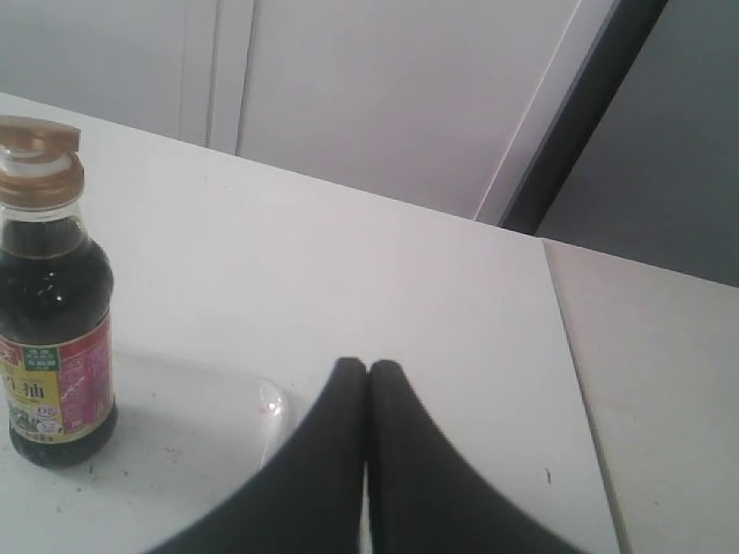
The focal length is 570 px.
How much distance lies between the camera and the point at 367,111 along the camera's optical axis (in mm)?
1108

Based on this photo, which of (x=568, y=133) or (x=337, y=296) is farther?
(x=568, y=133)

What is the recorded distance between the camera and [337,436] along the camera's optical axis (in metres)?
0.09

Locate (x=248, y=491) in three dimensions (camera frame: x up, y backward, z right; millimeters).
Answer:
(-30, -71, -15)

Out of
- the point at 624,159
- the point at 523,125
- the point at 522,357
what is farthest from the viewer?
the point at 523,125

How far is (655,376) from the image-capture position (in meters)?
0.61

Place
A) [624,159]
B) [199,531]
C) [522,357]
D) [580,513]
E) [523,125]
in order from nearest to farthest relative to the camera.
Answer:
[199,531], [580,513], [522,357], [624,159], [523,125]

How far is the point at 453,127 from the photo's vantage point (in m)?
1.11

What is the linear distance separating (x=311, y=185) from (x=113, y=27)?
58.2 cm

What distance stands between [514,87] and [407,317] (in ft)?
2.06

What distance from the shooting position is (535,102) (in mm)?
1061

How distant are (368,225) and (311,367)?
0.783 feet

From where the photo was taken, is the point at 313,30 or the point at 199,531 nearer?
the point at 199,531

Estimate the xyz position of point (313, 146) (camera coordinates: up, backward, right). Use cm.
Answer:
(21.5, -116.8, -11.0)

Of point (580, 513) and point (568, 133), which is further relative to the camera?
point (568, 133)

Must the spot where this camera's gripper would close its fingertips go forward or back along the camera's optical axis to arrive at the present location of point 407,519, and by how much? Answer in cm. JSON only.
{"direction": "back", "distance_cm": 5.6}

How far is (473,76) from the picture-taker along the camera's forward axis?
1.04 meters

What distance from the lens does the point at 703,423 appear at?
1.879 ft

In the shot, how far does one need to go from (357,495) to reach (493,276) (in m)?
0.62

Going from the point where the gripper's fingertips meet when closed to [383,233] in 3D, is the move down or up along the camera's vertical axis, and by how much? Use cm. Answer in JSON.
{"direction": "up", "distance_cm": 5.3}

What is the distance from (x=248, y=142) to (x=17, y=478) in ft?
2.87

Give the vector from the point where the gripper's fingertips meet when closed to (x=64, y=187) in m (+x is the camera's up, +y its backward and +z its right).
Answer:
(0.062, -0.155, -0.145)

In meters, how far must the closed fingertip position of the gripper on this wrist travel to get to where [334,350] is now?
0.42

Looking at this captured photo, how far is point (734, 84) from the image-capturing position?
871 mm

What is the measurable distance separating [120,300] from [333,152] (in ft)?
2.34

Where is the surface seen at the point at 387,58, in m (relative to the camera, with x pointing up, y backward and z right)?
(0.351, -1.040, 0.037)

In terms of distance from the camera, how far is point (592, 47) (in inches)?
37.93
